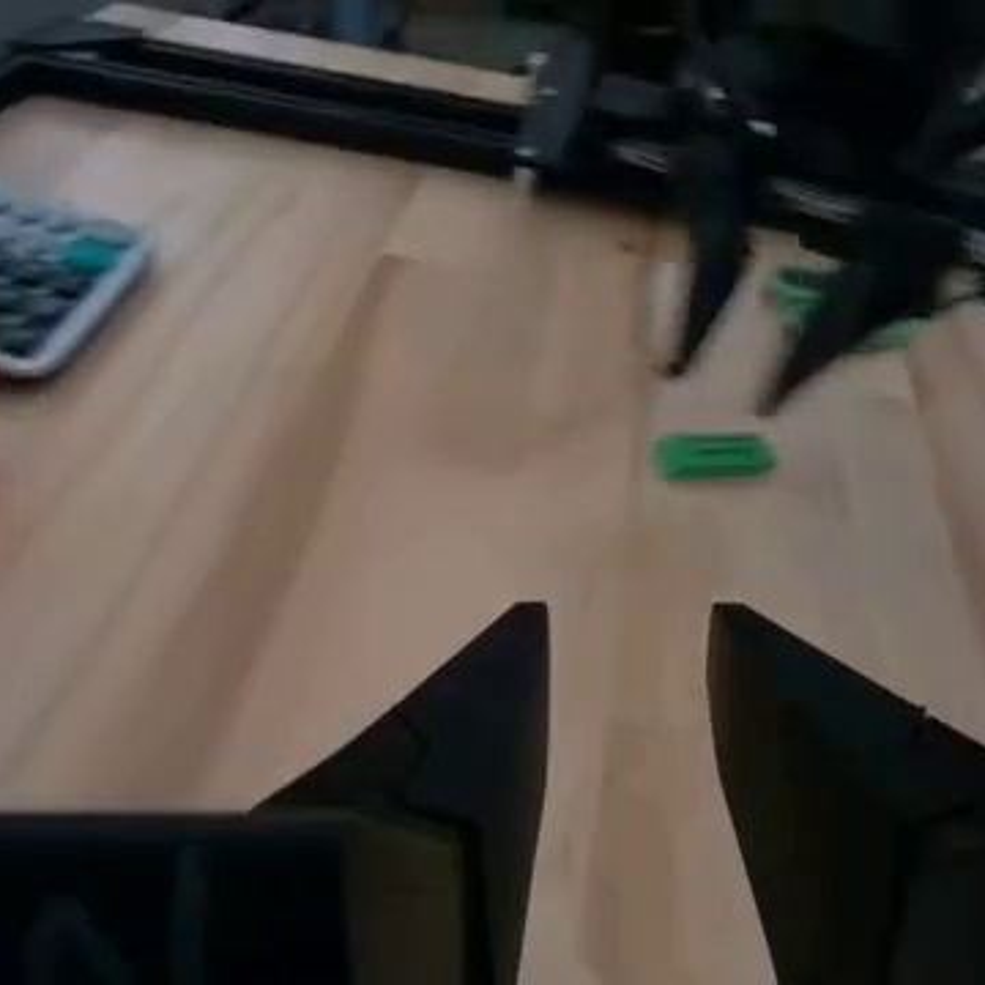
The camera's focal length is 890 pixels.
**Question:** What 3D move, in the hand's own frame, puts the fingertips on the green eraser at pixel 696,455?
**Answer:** 1.7 in to the right; 2.1 in down; 10.3 in forward

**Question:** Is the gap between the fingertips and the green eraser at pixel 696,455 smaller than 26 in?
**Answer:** yes

